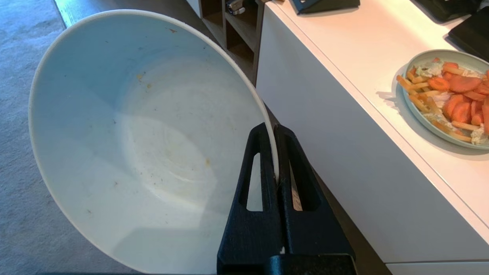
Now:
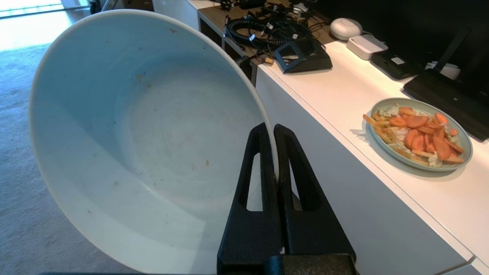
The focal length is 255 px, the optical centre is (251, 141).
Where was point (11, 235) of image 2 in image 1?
[13, 193]
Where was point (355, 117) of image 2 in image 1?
[384, 74]
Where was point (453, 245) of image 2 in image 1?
[487, 239]
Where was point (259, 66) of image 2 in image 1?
[267, 4]
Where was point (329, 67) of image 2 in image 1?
[356, 5]
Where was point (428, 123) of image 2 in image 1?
[479, 87]
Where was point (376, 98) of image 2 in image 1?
[413, 50]
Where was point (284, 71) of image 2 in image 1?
[298, 12]
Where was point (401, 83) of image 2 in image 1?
[446, 28]
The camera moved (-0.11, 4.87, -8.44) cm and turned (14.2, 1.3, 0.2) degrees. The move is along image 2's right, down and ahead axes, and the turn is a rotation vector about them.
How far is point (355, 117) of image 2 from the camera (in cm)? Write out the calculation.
In image 1: (384, 74)
Lens distortion: small
With the camera's turn undone = (384, 74) rotated by (-14.2, -1.3, -0.2) degrees = (372, 139)
Shift in y = 139 - 117 = 22 px
Pixels from centre = 139 - 141 = -2 px
Depth = (focal length * move down - pixels from centre * move ahead) / shift = (255 * 4.87 - (-2) * (-8.44)) / 22 = (1241.85 - 16.88) / 22 = 1224.97 / 22 = 55.7 cm
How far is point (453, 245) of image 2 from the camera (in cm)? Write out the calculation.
In image 1: (487, 239)
Lens distortion: small
With the camera's turn undone = (487, 239) rotated by (-14.2, -1.3, -0.2) degrees = (509, 317)
Shift in y = 317 - 245 = 72 px
Pixels from centre = 317 - 141 = 176 px
Depth = (focal length * move down - pixels from centre * move ahead) / shift = (255 * 4.87 - 176 * (-8.44)) / 72 = (1241.85 - (-1485.44)) / 72 = 2727.29 / 72 = 37.9 cm
